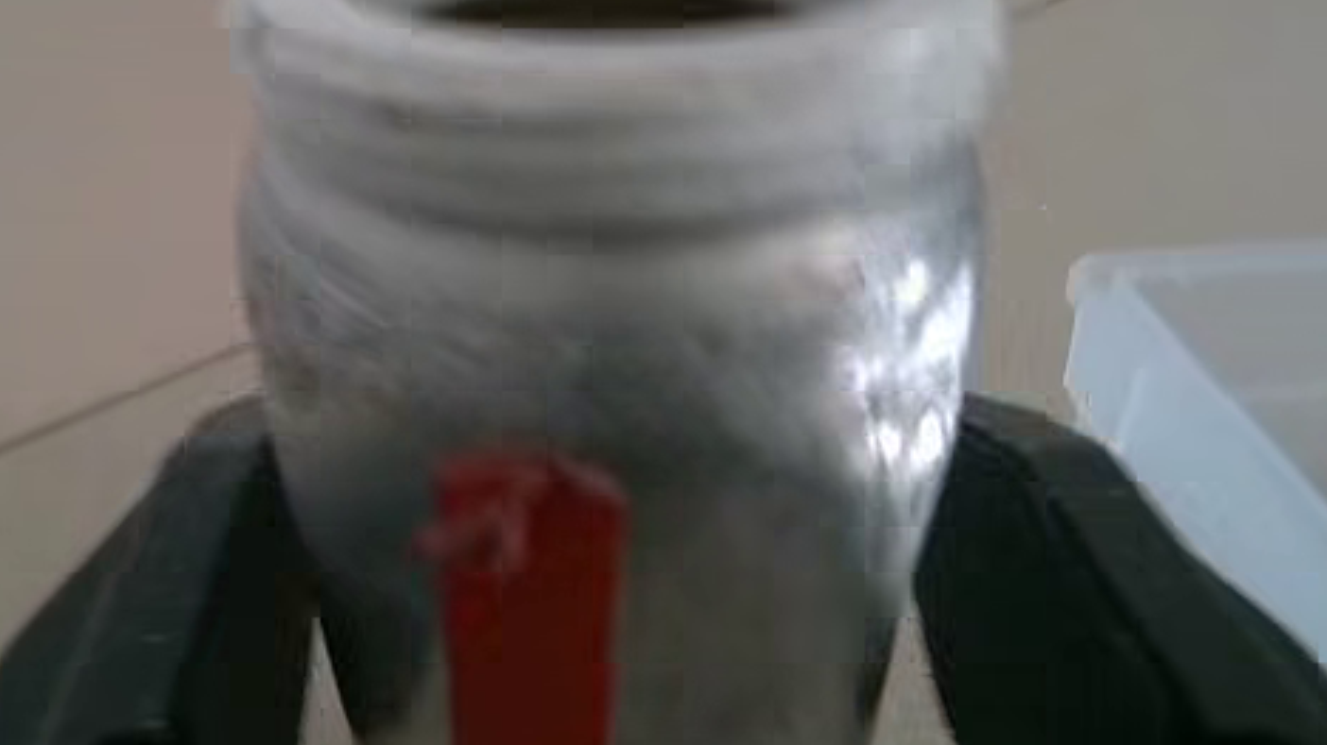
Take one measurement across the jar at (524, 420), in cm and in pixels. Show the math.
Actual size: about 4.2 cm
Endpoints: (268, 410), (951, 437)
Size in the image = sqrt((951 - 268)^2 + (437 - 410)^2) = 684 px
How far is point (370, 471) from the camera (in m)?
0.066
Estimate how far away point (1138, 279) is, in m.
0.143
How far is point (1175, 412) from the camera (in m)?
0.131
